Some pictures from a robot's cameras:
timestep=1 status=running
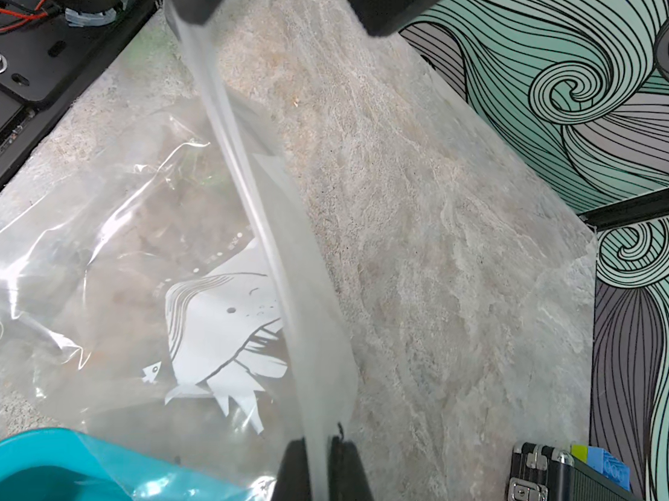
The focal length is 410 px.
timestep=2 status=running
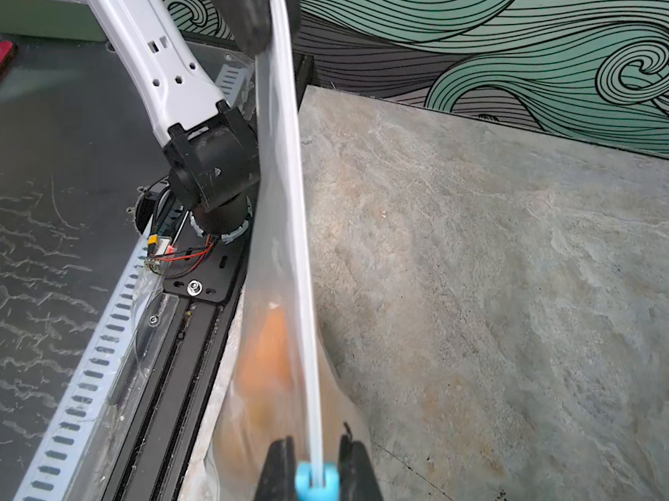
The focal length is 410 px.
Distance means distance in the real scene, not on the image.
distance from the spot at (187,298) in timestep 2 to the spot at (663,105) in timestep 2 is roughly 28 inches
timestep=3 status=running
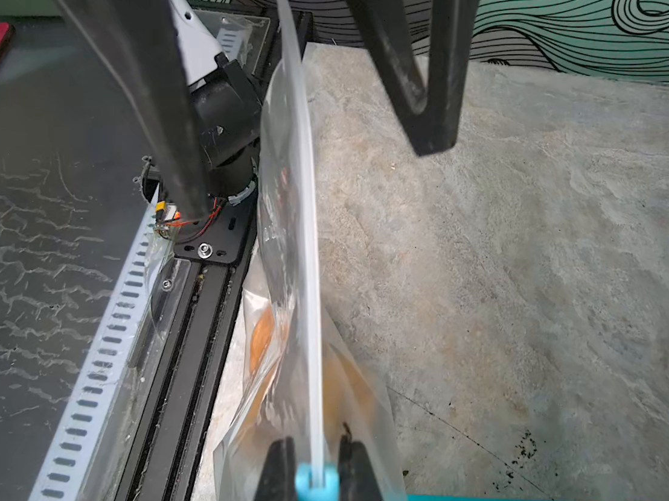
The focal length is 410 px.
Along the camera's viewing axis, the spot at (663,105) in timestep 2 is 24 inches out.
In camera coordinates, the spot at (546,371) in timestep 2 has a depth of 18 inches.
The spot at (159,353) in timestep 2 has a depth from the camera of 16 inches.
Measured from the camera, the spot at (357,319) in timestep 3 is 17 inches away.
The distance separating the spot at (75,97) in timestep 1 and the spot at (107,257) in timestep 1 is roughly 5 inches.
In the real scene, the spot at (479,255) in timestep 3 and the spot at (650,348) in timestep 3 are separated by 7 inches, point to point.
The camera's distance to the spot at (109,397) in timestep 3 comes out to 15 inches.
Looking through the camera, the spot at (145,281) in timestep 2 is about 17 inches away.
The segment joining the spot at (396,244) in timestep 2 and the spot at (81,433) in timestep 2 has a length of 15 inches.
